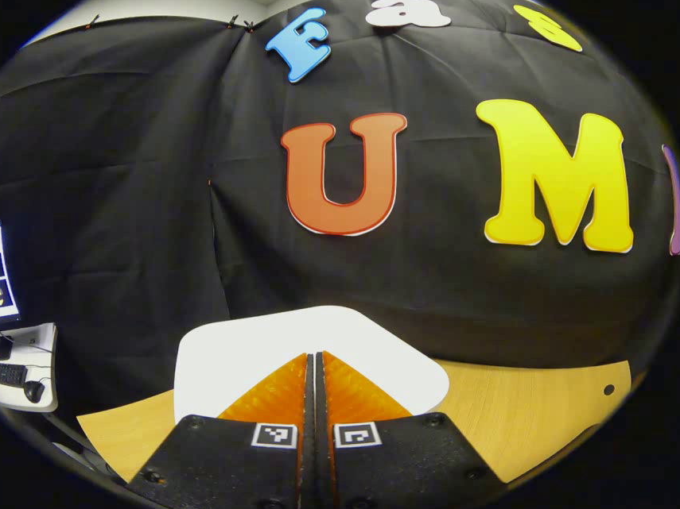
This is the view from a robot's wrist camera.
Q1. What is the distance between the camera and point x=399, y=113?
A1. 42.4 centimeters

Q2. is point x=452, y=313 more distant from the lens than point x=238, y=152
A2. no

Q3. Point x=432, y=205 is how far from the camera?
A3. 44.0 centimeters

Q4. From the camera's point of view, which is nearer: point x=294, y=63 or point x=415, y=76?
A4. point x=415, y=76

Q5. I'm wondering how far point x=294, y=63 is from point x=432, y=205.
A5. 56.9 centimeters

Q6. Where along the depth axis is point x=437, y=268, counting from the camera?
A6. 46.2 centimeters

